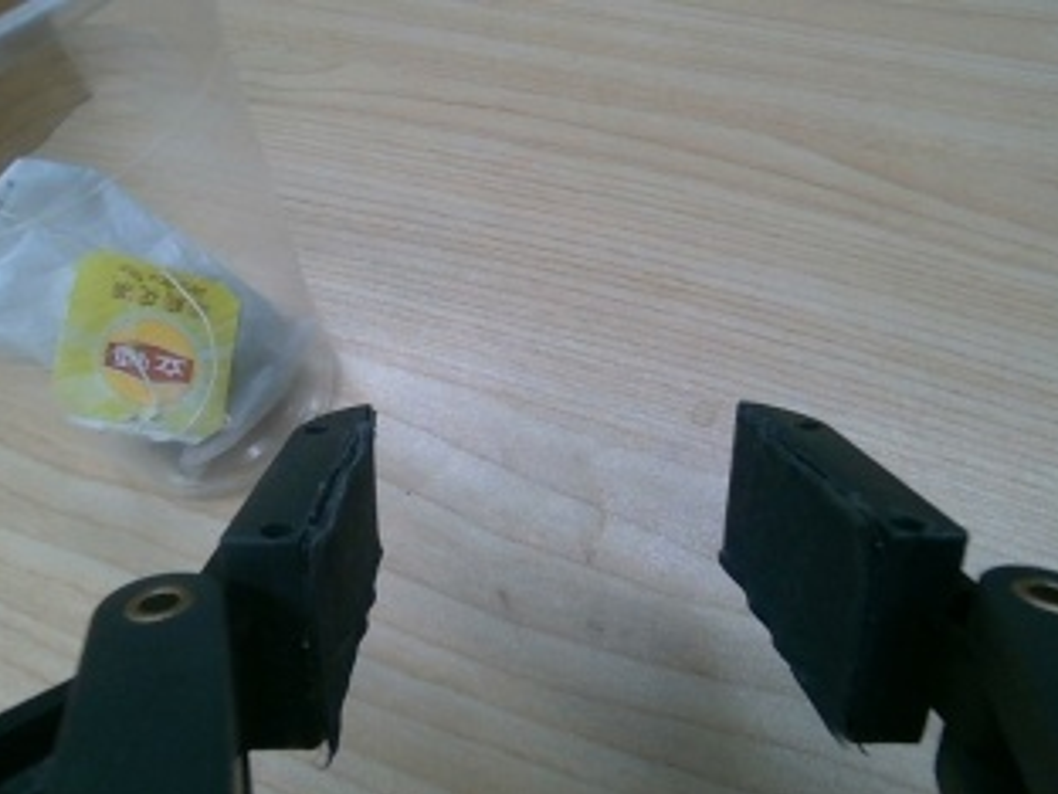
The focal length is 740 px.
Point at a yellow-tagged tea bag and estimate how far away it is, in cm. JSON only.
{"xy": [150, 327], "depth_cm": 13.2}
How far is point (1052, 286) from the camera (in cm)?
15.2
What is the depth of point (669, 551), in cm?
13.2
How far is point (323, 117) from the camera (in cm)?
21.1
